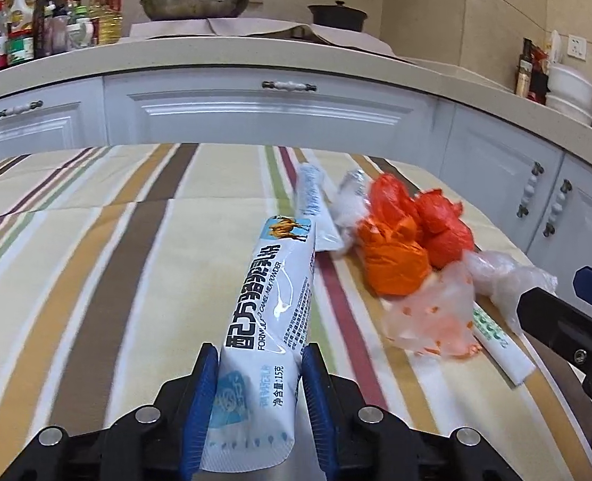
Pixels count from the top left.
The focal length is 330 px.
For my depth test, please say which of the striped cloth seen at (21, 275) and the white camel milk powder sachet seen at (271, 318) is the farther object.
The striped cloth.
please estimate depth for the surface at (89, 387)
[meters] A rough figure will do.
0.12 m.
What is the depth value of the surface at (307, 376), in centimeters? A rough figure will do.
10 cm.
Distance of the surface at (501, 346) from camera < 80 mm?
No.
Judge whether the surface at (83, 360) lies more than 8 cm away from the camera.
Yes.
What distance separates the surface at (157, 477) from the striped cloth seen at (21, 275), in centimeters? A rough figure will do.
20 cm.
